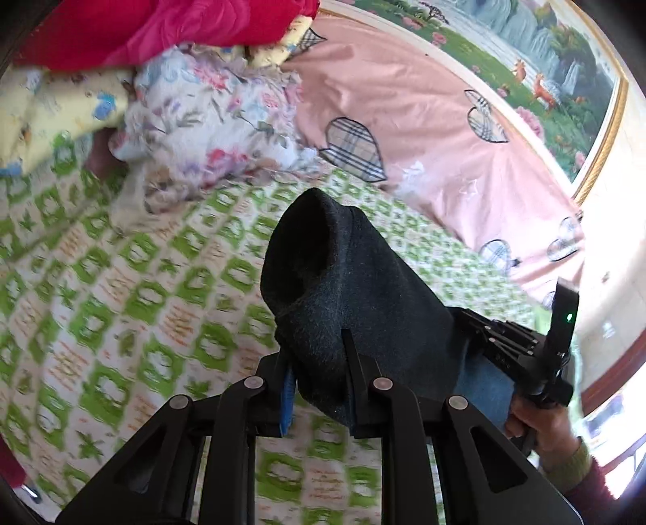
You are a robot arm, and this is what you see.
Operator: Please identify which of the spot at pixel (161, 127) and the spot at pixel (197, 195) is nearest the camera.
Robot: the spot at pixel (161, 127)
Operator: The spot at pixel (428, 132): how much farther than the spot at pixel (184, 342)?
Robot: ~29.1 cm
Operator: Check whether the distance from the camera to the spot at pixel (374, 417) exceeds 10 cm. True or false?
Robot: false
Operator: Can you see whether the spot at pixel (188, 304) or the spot at pixel (507, 135) is farther from the camera?
Robot: the spot at pixel (507, 135)
Operator: Compute the norm of the vector from the spot at pixel (428, 132) to the spot at pixel (188, 304).
Robot: ~59.0 cm
